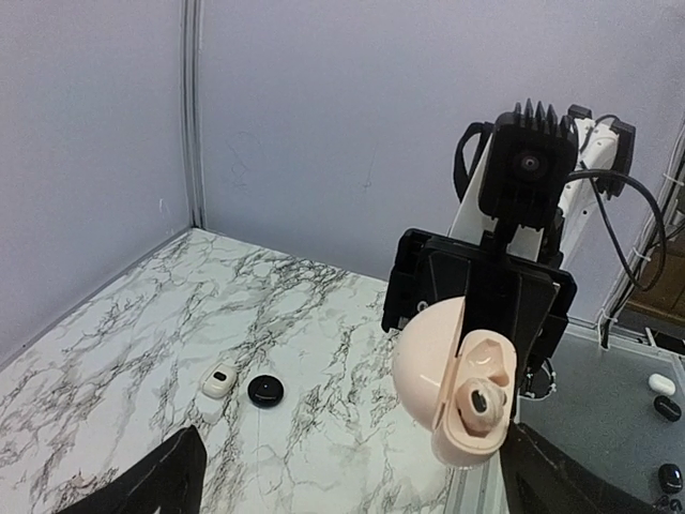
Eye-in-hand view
Range to the case seen at 439,375, in millimetres? Roughly is fine. Say it as you would aloud.
Answer:
Ninety millimetres.
What is the depth value of the surface at 599,424, in millimetres? Roughly is fine. Say it as you would aloud.
Answer:
Four hundred fifty-one millimetres.
Please verify whether the lens is less than 200 millimetres from the marble table seen at 161,321. Write 1 for yes and 0 for no.
Answer:
0
I want to know how far the black round puck seen at 267,391 is from the camera. In millimetres, please. Roughly is fine. Say it as you would aloud.
Answer:
Four hundred sixty-four millimetres.
need distance the case seen at 439,375 to the surface at 642,302
In millimetres, please. Roughly is fine. Say it as you would aloud.
Answer:
Two thousand nine hundred millimetres.
